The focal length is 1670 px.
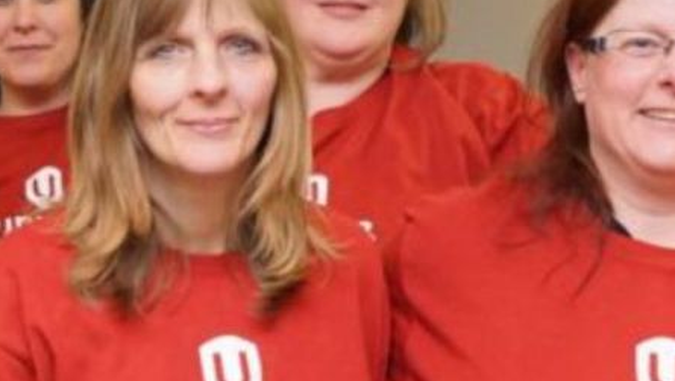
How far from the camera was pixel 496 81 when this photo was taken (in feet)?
8.77

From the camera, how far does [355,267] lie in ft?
6.38

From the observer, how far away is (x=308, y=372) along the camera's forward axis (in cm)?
185

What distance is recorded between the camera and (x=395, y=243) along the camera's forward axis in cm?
207

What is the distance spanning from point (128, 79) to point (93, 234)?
17cm

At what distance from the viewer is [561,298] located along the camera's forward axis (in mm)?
1921

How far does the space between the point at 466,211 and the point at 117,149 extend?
450 millimetres

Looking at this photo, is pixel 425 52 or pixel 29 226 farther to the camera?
pixel 425 52

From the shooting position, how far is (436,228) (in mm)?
2035

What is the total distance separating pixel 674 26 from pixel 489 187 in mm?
321

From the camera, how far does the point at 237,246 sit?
188 cm

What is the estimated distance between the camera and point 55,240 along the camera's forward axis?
1836mm

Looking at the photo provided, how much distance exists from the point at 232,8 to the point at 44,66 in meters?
1.05

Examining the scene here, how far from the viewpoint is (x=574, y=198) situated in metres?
1.99

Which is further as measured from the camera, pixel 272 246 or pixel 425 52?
pixel 425 52

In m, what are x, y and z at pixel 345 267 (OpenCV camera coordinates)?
(0.01, 0.09, 1.93)

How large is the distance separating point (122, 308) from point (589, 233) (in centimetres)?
55

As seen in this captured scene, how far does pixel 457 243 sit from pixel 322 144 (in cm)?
57

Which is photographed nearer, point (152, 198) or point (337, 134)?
point (152, 198)

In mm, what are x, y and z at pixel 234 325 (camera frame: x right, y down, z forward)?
(-113, 149, 1838)

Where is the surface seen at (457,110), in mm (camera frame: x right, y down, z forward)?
(186, -125, 2601)
